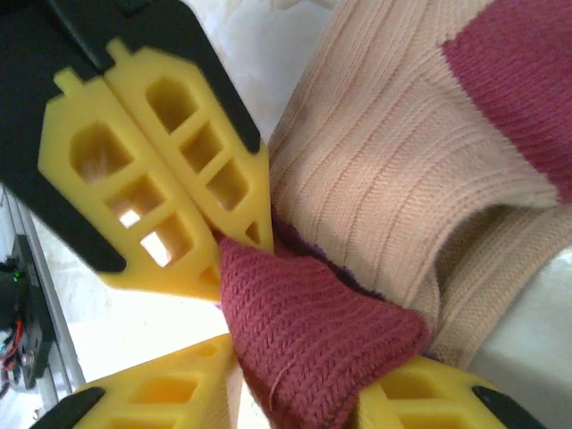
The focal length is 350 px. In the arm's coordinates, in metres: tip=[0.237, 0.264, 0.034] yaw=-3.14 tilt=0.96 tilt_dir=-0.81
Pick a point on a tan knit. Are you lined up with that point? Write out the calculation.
Tan knit: pixel (394, 176)
Where the gripper would land if it went straight down: (340, 340)
Error right in the picture ~ 0.032 m
Error up in the picture ~ 0.042 m
Picture right, in the arm's axes = (cos(yaw), sin(yaw)) = (cos(-3.14), sin(-3.14)) = (-1.000, -0.002)
Picture up, in the arm's axes = (-sin(yaw), cos(yaw)) = (0.002, -1.000)
Move = error right * picture right + error up * picture up = 0.032 * (-1.000, -0.002) + 0.042 * (0.002, -1.000) = (-0.032, -0.042) m
New position = tip + move = (0.237, 0.264) + (-0.032, -0.042) = (0.205, 0.222) m
Distance to move = sqrt((-0.032)**2 + (-0.042)**2) = 0.053 m
Lined up (within 0.02 m)? 0.053 >= 0.02, so no
